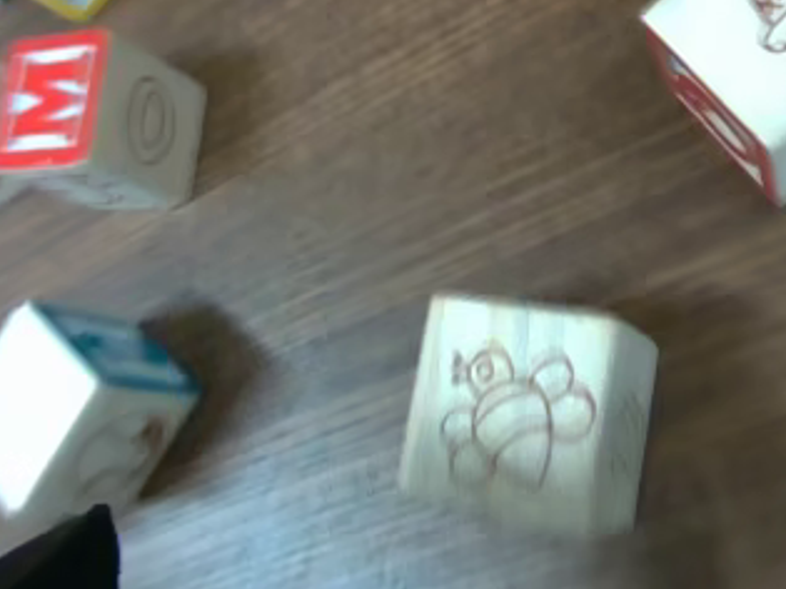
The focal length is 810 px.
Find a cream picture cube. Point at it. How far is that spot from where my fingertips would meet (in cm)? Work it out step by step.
Where the fingertips would meet: at (477, 559), depth: about 9.5 cm
Cream picture cube: at (532, 380), depth: about 11.6 cm
Ahead = object depth - fingertip depth = 11.6 - 9.5 = 2.1 cm
Right of the fingertips: about 0.8 cm
Down from the fingertips: about -1.8 cm
Straight-line distance = sqrt(ahead^2 + right^2 + down^2) = sqrt(2.1^2 + 0.8^2 + (-1.8)^2) = 2.9 cm
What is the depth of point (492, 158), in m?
0.161
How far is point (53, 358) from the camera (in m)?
0.154
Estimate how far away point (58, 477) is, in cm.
15.3
